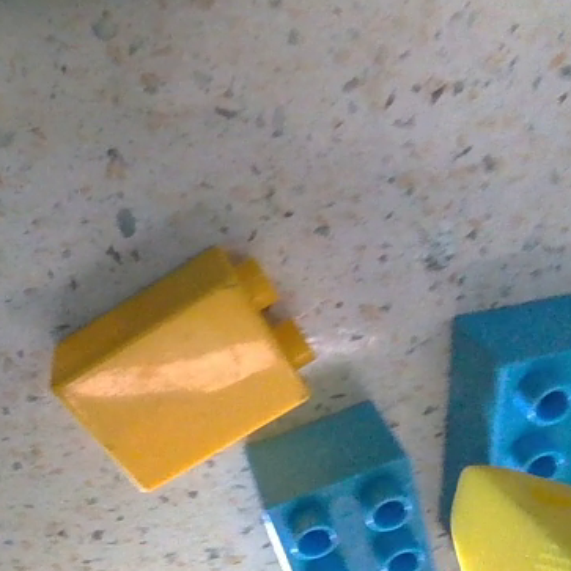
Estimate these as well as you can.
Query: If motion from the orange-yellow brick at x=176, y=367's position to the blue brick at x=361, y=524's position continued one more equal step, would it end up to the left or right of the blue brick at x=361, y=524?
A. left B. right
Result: B
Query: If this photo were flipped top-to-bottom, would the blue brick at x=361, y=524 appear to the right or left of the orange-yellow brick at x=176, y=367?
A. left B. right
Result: B
